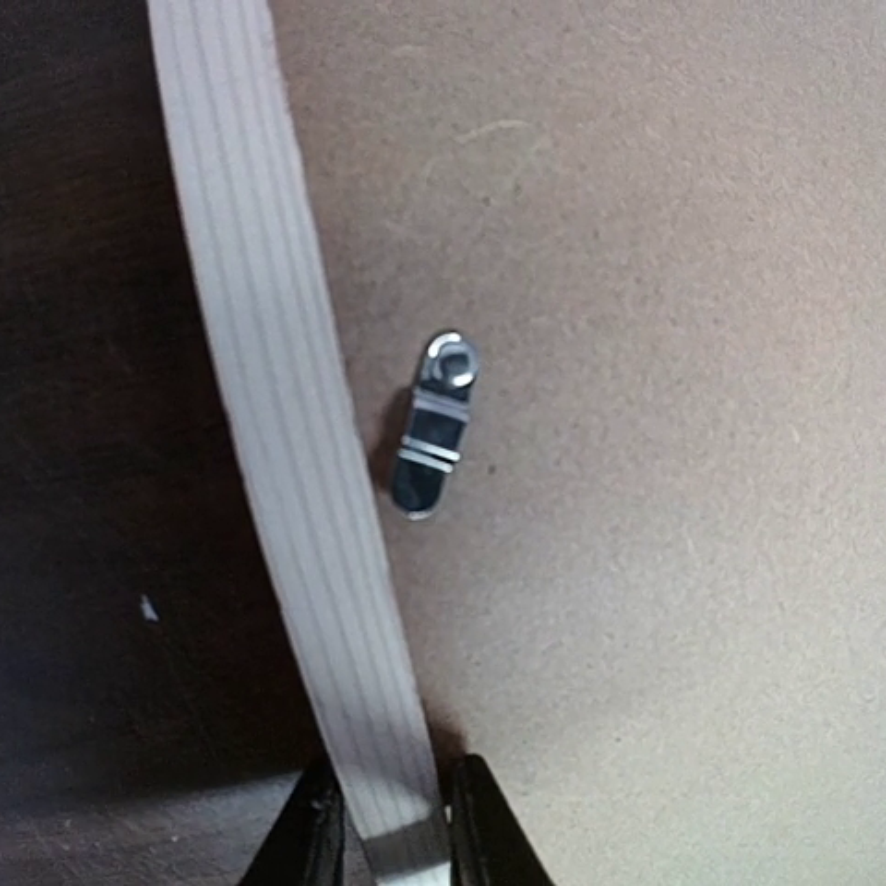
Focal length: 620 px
the metal turn clip major axis length: 3cm
the metal turn clip depth value: 9cm
